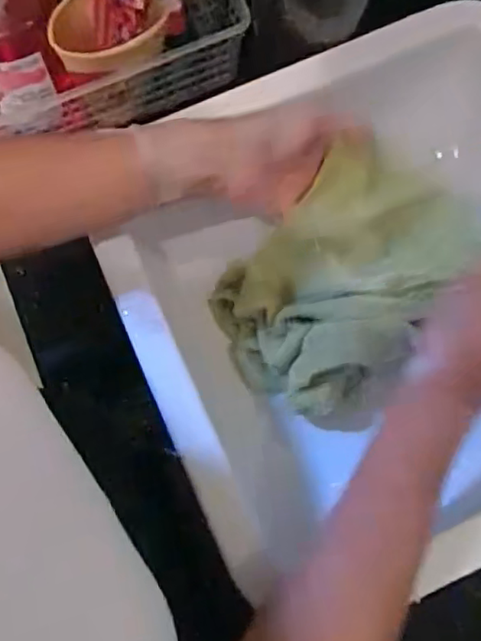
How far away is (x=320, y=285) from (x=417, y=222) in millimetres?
89

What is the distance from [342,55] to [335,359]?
0.25m

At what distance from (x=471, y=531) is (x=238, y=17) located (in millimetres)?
497

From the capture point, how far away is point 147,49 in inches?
22.69

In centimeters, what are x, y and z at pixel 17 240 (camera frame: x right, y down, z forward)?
(-14.7, -5.3, 40.3)

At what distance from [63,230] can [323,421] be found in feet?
0.85

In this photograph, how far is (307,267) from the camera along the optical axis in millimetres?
494

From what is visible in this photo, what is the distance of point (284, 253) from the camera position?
1.635 ft

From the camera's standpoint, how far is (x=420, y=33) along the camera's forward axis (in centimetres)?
50.4

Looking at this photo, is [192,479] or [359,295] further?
[359,295]

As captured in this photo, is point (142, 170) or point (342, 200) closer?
point (142, 170)

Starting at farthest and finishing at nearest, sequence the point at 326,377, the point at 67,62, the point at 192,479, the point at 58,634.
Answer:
the point at 67,62
the point at 326,377
the point at 192,479
the point at 58,634

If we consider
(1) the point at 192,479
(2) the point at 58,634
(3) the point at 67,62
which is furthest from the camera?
(3) the point at 67,62

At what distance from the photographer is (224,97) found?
0.50 meters

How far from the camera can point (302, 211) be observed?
0.49m

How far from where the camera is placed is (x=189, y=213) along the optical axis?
543mm

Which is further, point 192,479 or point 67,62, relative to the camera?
point 67,62

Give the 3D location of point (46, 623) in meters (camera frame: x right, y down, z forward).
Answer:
(-0.070, 0.109, 0.218)

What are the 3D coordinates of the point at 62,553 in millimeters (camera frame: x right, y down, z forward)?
(-71, 93, 243)

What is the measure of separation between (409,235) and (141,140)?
0.22m

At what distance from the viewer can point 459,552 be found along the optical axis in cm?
38.1

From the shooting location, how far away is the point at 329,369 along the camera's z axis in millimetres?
481

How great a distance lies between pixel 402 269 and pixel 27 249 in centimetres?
27.9
